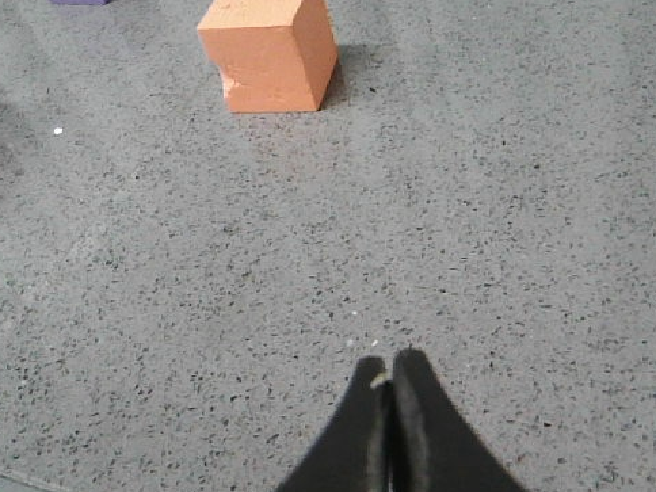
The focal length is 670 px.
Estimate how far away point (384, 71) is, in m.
0.439
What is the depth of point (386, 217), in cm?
34.9
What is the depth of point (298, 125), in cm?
41.4
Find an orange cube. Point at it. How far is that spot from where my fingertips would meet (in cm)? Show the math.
Where the fingertips would meet: pixel (405, 406), depth ~ 11.7 cm
Orange cube: pixel (264, 31), depth ~ 38.2 cm
Forward = object depth - fingertip depth = 38.2 - 11.7 = 26.5 cm
Right of the fingertips ~ -7.4 cm
Down from the fingertips ~ -14.1 cm
Straight-line distance = sqrt(forward**2 + right**2 + down**2) = sqrt(26.5**2 + (-7.4)**2 + (-14.1)**2) = 30.9 cm
